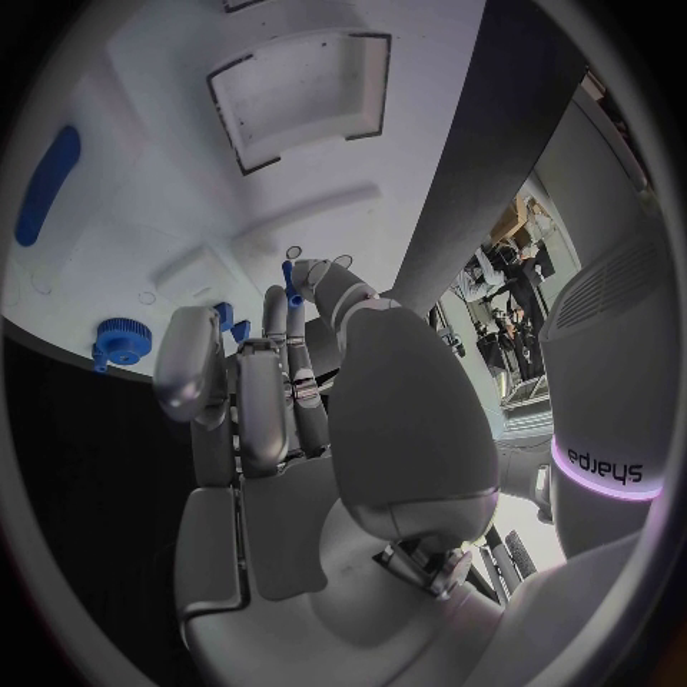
farther from viewpoint the spot at (236, 196) vs the spot at (404, 195) ... the spot at (404, 195)
far object the spot at (245, 202) vs the spot at (504, 401) ... the spot at (504, 401)
dist the spot at (249, 188) to the spot at (427, 302) ... 41cm
lens-to-spot at (448, 152) distance ... 11cm
